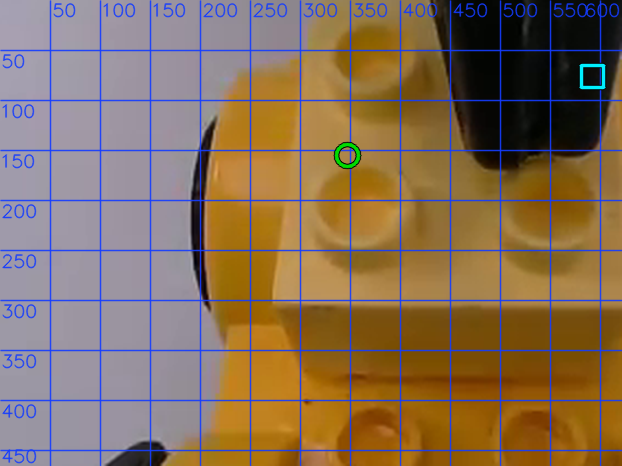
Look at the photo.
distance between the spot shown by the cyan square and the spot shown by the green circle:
3 cm
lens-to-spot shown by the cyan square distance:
7 cm
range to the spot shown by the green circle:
9 cm
